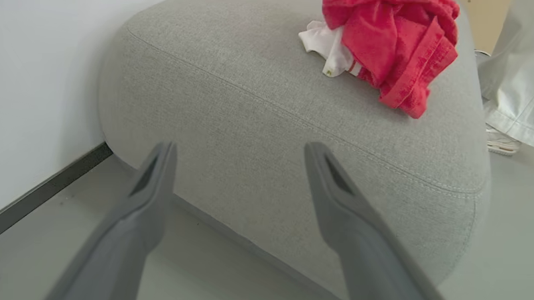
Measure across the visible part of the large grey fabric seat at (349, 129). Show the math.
Physical size ≈ 49.7 cm
Edges: (132, 17), (487, 200)
Apparent size = √((487 - 132)² + (200 - 17)²) = 399 px
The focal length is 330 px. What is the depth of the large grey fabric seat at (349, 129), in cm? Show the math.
Depth = focal length · physical size / apparent size = 330 · 49.7 / 399 = 41.1 cm
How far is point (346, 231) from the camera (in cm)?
7.6
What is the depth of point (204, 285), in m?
0.523
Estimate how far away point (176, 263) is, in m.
0.542
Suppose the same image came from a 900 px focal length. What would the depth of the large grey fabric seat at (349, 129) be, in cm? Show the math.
Depth = focal length · physical size / apparent size = 900 · 49.7 / 399 = 112.1 cm
